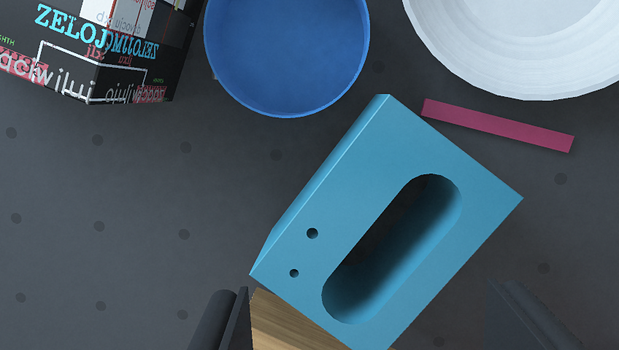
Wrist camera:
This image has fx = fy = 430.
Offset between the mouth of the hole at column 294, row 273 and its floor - 0.007 m
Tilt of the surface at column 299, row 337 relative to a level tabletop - 90°
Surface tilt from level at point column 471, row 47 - 35°
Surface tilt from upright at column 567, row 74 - 55°
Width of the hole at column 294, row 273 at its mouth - 0.004 m
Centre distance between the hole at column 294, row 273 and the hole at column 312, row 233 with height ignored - 0.020 m
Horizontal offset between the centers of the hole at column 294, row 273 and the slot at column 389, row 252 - 0.043 m
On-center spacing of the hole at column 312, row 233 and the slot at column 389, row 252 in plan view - 0.035 m
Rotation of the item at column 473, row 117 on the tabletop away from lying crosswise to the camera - 14°
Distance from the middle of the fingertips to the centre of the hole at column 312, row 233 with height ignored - 0.020 m
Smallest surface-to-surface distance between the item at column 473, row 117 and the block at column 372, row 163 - 0.006 m
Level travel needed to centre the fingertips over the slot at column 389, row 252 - 0.022 m
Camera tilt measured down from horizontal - 79°
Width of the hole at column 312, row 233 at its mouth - 0.005 m
